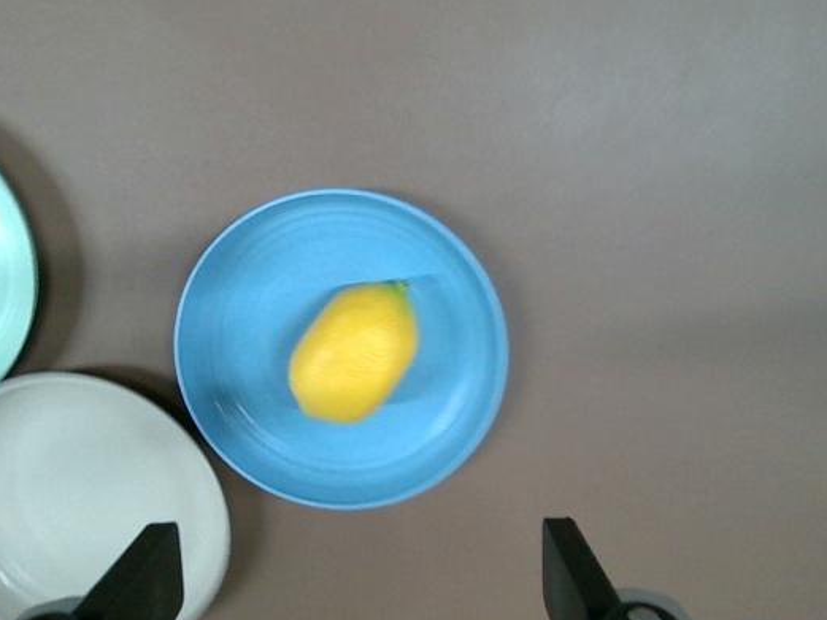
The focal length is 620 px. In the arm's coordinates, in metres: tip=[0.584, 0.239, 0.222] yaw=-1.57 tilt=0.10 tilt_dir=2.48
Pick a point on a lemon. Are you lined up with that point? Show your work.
Lemon: at (356, 351)
Where the gripper would land: (397, 364)
Error right in the picture ≈ -0.020 m
Error up in the picture ≈ 0.009 m
Picture right, in the arm's axes = (cos(yaw), sin(yaw)) = (cos(-1.57), sin(-1.57)) = (0.001, -1.000)
Picture up, in the arm's axes = (-sin(yaw), cos(yaw)) = (1.000, 0.001)
Move = error right × picture right + error up × picture up = -0.020 × (0.001, -1.000) + 0.009 × (1.000, 0.001) = (0.009, 0.020) m
New position = tip + move = (0.584, 0.239) + (0.009, 0.020) = (0.593, 0.259) m
Length of the move = √(0.009² + 0.020²) = 0.022 m
Lined up (within 0.02 m)? 0.022 ≥ 0.02, so no
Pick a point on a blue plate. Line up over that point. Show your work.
Blue plate: at (264, 279)
Where the gripper would land: (397, 364)
Error right in the picture ≈ -0.081 m
Error up in the picture ≈ 0.036 m
Picture right, in the arm's axes = (cos(yaw), sin(yaw)) = (cos(-1.57), sin(-1.57)) = (0.001, -1.000)
Picture up, in the arm's axes = (-sin(yaw), cos(yaw)) = (1.000, 0.001)
Move = error right × picture right + error up × picture up = -0.081 × (0.001, -1.000) + 0.036 × (1.000, 0.001) = (0.036, 0.081) m
New position = tip + move = (0.584, 0.239) + (0.036, 0.081) = (0.620, 0.320) m
Length of the move = √(0.036² + 0.081²) = 0.089 m
Already lined up (within 0.02 m)? 0.089 ≥ 0.02, so no
